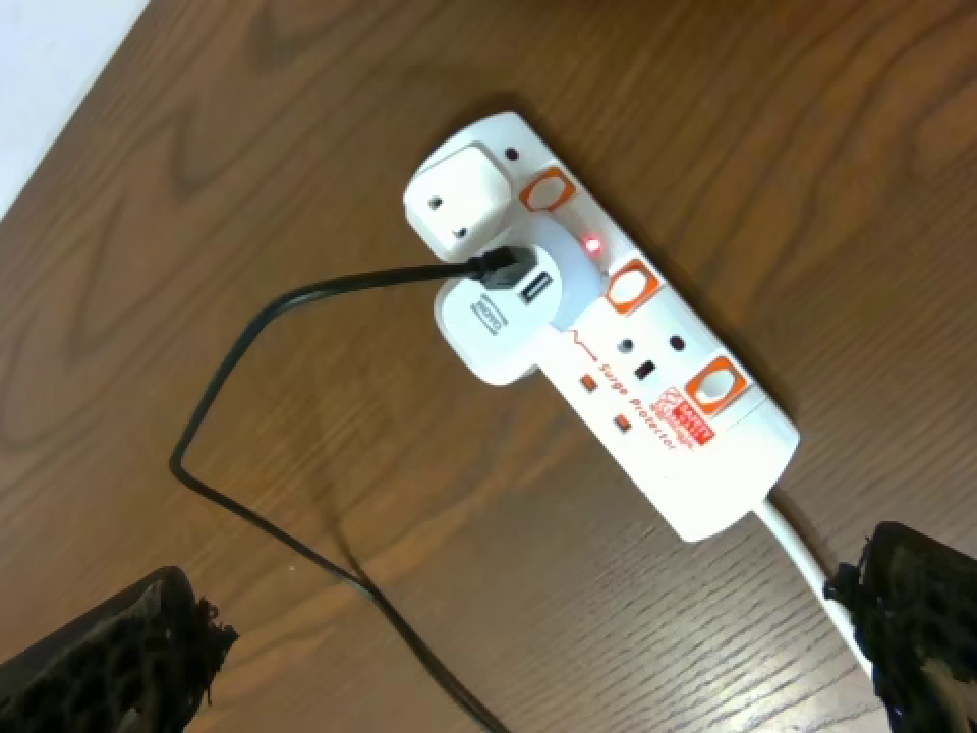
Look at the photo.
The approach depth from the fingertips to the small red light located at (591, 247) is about 8.0 inches.
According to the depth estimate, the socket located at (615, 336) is 11.0 inches from the camera.
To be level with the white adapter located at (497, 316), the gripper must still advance 6.9 inches.
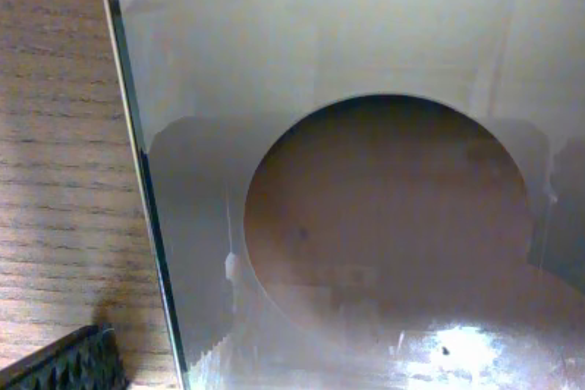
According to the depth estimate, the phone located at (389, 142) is 2.9 inches from the camera.
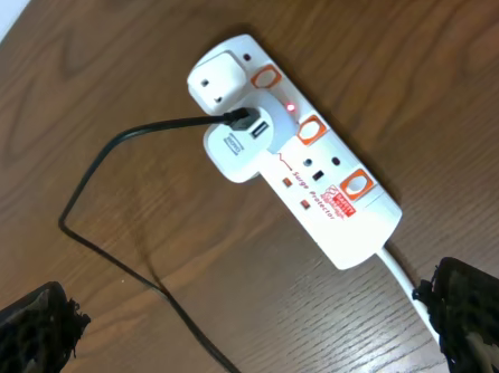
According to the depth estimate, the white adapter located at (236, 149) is 10.4 inches from the camera.
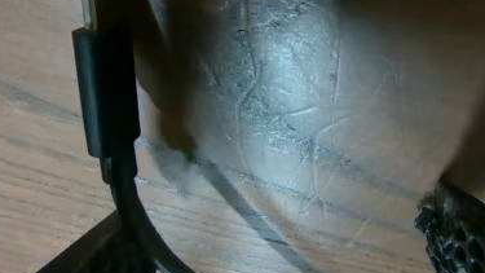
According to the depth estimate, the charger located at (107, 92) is 2.8 inches from the camera.
